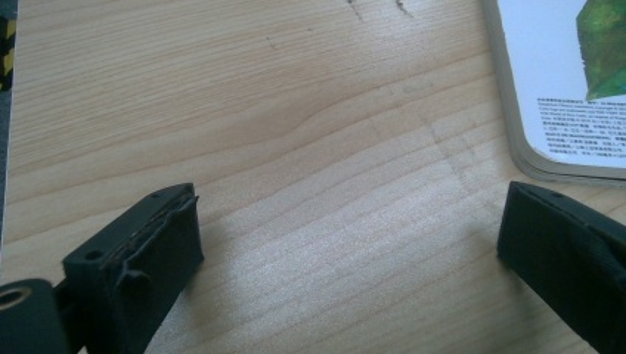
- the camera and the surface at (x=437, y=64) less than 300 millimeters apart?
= Yes
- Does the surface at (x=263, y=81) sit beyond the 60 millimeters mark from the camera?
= Yes
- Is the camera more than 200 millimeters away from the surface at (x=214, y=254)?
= No
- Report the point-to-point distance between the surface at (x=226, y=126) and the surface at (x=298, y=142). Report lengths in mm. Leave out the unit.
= 28
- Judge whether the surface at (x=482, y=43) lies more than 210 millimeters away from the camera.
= No
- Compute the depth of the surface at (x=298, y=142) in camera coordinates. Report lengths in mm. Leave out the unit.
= 117
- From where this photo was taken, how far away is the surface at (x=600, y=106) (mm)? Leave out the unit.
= 107
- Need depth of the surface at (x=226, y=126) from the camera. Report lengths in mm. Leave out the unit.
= 121
